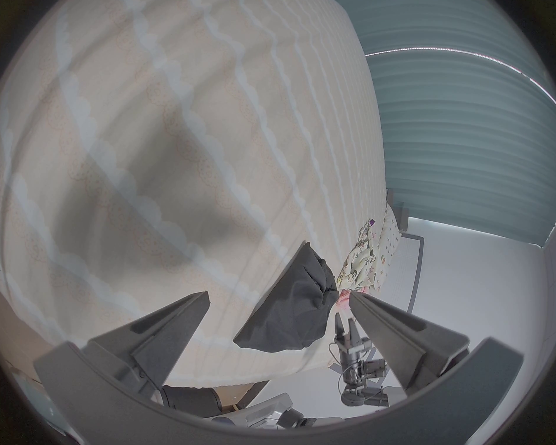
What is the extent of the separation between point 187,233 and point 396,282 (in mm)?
1608

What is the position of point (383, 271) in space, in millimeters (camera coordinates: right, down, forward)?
(871, 400, 1068)

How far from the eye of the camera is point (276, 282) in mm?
228

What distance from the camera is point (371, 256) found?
1.789ft

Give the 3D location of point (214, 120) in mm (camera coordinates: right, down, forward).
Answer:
(-58, -93, 117)

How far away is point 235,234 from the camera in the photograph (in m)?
0.160

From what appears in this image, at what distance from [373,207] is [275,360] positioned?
0.826 m

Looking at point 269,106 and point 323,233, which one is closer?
point 269,106

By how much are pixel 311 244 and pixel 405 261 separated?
150.8 cm

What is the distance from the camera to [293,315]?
0.252 meters

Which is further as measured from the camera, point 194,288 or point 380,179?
point 380,179

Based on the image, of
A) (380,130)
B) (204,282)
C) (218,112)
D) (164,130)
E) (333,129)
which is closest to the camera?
(164,130)

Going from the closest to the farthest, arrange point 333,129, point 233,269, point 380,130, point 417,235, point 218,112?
point 218,112 < point 233,269 < point 333,129 < point 380,130 < point 417,235

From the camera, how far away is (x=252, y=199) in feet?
0.551

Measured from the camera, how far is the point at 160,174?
0.096 meters

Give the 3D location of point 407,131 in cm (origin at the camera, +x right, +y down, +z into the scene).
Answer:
(111.9, -78.6, 94.5)

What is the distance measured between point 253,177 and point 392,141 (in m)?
1.589

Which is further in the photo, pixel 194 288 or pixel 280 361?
pixel 280 361

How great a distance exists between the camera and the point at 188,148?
10.8 centimetres

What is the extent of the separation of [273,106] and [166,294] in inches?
9.33

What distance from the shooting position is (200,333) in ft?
0.458

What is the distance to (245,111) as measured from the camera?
0.137 meters

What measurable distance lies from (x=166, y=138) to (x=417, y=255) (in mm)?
1853
